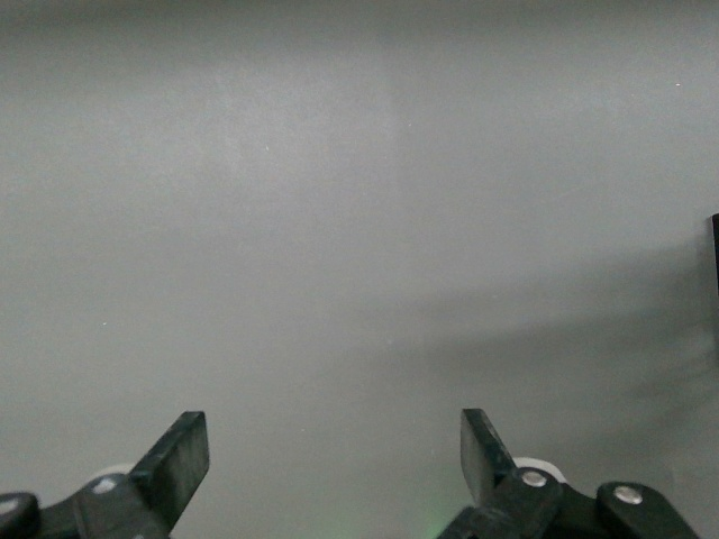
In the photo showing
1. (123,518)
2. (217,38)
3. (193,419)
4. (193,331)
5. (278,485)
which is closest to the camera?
(123,518)

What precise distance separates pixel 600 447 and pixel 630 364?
5.25 inches

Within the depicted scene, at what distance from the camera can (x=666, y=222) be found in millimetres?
585

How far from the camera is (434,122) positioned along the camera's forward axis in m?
0.56

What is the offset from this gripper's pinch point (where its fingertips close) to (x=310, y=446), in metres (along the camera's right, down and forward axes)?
(-0.067, 0.191, 0.474)

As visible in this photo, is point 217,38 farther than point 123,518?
Yes

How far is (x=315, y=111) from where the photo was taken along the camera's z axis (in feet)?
1.83

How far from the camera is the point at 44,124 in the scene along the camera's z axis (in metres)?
0.56

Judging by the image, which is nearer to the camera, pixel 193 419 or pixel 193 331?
pixel 193 419

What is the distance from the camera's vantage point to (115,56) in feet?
1.78

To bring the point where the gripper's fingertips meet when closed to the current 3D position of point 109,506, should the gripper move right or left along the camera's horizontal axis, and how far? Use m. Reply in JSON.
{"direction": "left", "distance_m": 0.047}

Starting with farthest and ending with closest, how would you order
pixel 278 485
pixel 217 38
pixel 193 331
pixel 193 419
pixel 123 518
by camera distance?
pixel 278 485 → pixel 193 331 → pixel 217 38 → pixel 193 419 → pixel 123 518

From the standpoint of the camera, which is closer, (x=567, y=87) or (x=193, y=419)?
(x=193, y=419)

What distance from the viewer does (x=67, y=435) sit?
0.63m

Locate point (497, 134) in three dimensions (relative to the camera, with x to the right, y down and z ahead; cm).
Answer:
(17.4, -18.2, 56.4)

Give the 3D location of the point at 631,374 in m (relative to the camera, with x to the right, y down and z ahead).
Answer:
(0.387, 0.144, 0.622)

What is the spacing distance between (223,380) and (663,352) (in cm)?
63.0

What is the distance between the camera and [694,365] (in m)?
0.62

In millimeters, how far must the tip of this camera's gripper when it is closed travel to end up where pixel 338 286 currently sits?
435

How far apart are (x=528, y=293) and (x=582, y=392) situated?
17.1 centimetres

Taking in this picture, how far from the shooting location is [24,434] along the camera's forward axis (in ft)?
2.07

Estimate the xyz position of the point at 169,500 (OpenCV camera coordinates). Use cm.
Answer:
(-5.5, 6.4, 12.3)

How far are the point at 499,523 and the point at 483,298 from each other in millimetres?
536

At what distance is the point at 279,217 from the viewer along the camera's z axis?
580 mm

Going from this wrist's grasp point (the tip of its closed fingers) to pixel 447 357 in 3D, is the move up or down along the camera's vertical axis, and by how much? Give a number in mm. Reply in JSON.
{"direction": "down", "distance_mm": 55}

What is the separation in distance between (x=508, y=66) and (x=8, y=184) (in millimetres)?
669
